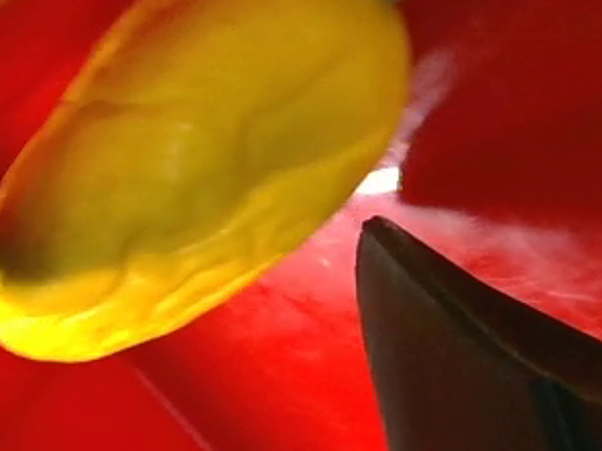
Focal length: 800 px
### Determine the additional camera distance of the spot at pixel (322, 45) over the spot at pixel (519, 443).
Roughly 0.040 metres.

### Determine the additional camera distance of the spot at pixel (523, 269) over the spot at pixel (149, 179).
Roughly 0.038 metres.

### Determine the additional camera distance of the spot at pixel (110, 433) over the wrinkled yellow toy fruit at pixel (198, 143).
Roughly 0.089 metres.

